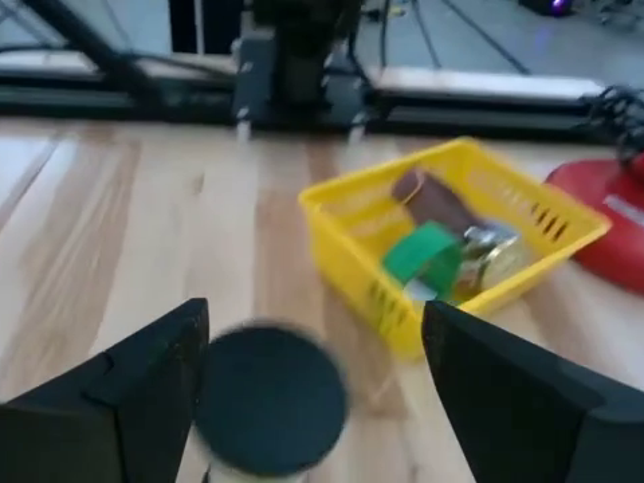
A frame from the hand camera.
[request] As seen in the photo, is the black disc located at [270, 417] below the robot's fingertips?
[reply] Yes.
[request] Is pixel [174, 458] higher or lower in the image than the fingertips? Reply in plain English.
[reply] Pixel [174, 458] is lower in the image.
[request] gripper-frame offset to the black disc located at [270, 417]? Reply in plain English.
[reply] 1.2 cm to the left, 2.8 cm down and 0.5 cm back to get there.
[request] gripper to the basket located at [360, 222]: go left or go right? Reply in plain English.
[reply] That's right.
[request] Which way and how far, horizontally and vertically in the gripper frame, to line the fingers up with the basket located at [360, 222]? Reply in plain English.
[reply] The alignment correction needed for the basket located at [360, 222] in the tool frame is 4.6 cm to the right and 3.5 cm down.
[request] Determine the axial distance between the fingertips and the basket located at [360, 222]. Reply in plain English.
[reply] I'd say 18.6 cm.
